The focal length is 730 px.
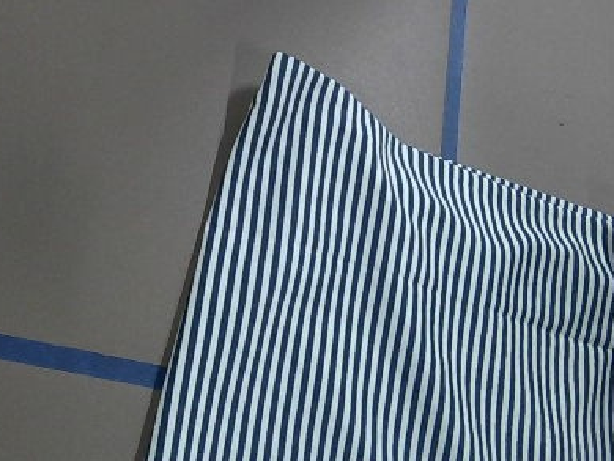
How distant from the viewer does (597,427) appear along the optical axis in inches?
15.50

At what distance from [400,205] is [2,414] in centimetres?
20.7

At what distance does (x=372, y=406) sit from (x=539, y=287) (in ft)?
0.389

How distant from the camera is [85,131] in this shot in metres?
0.325

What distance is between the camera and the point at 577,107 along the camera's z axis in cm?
44.6

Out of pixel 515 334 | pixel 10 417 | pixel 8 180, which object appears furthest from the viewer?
pixel 515 334

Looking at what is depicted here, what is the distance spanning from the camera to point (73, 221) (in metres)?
0.313

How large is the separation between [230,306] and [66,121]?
111 mm

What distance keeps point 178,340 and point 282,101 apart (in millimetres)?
127

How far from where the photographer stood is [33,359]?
0.292m

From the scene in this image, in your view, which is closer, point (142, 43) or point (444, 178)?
point (142, 43)

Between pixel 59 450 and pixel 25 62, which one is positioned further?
pixel 25 62

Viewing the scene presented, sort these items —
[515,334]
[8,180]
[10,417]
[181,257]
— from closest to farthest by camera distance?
[10,417]
[8,180]
[181,257]
[515,334]

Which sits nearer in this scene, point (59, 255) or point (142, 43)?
point (59, 255)

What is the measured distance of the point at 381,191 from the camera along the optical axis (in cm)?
36.6

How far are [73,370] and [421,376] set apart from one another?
0.161 m

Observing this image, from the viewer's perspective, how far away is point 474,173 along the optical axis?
40.5 centimetres

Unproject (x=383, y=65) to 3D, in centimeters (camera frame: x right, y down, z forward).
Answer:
(4.1, -8.9, 40.0)

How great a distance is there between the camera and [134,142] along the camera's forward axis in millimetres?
333

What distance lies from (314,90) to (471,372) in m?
0.160

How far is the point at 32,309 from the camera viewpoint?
297mm

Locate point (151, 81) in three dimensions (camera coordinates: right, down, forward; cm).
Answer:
(-7.4, -7.1, 34.5)

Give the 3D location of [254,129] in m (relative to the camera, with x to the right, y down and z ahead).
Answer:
(-0.026, -0.049, 0.353)
